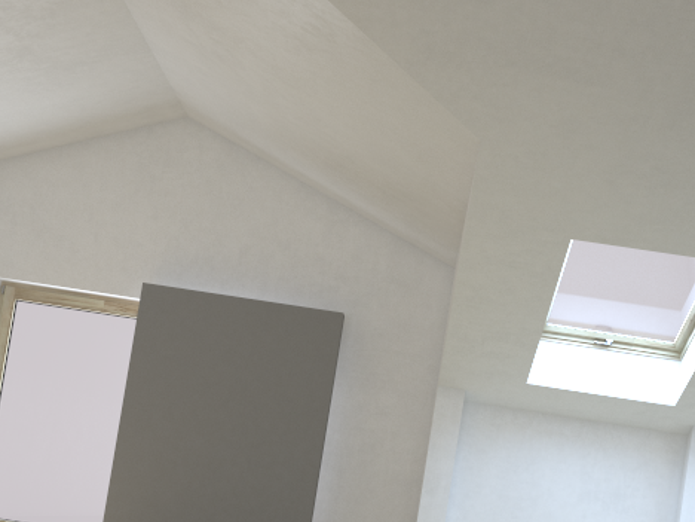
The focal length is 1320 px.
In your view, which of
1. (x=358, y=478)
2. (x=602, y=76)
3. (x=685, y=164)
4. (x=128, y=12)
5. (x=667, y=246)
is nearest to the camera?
(x=602, y=76)

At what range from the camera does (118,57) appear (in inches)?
374

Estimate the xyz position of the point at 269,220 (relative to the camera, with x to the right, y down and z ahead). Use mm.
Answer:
(-633, -316, 10844)

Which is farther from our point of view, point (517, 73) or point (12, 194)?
point (12, 194)

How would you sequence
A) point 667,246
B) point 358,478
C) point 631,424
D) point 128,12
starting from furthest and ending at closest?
point 358,478, point 631,424, point 128,12, point 667,246

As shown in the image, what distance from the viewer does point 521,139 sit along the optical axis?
702cm

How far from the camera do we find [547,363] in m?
9.29

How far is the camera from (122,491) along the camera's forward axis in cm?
1017

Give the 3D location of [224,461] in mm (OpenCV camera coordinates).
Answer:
(-957, 1558, 10173)

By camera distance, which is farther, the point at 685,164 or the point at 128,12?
the point at 128,12

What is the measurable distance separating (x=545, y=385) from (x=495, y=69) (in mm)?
3282

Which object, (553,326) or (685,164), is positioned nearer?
(685,164)

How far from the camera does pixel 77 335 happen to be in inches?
431

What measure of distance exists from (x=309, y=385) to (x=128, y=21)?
3.07 metres

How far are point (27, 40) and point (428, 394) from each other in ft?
13.3

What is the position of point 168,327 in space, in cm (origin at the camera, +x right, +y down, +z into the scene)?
(-141, 53, 1039)

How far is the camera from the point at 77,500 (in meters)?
10.7

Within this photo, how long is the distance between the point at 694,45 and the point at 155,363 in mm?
5444

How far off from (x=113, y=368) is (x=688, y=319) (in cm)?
470

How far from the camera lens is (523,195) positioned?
24.4ft

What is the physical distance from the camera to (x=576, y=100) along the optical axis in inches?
263

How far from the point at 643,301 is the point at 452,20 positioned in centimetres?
320

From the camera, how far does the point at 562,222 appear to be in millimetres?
7576
